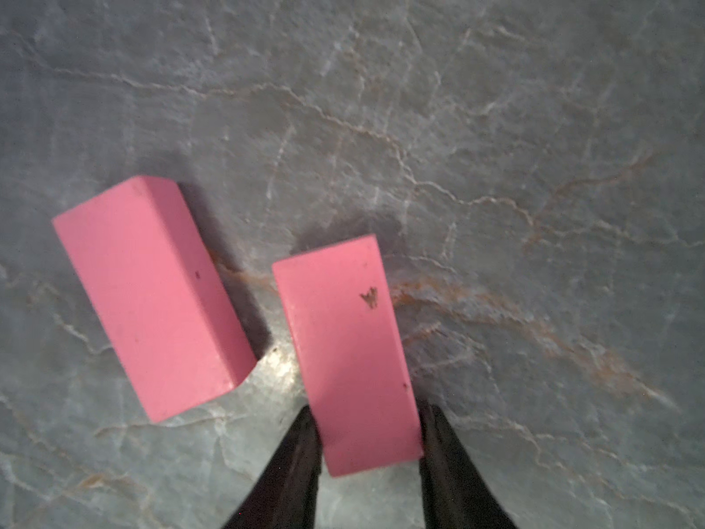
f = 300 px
How far into the scene is the spot at <415, 496>, counting from the camera? Report lengths in mm. No need to be exact. 100 mm
How far off is the spot at <489, 44> from whoever took this picture? Report lengths in mm. No need to be exact. 81 mm
From where this photo was taken, how far away is the spot at <668, 486>? Report lengths in mm. No need to be exact. 93 mm
Please estimate how far the spot at <656, 435> lies from the spot at <200, 492>. Report lengths in mm. No need to be exact. 151 mm
Calculate the distance from the spot at <657, 42> to the spot at <489, 44>. Report lengths in mm. No need to be exact. 47 mm
Estimate depth: the spot at <656, 435>. Report lengths in mm. No need to be exact. 91 mm
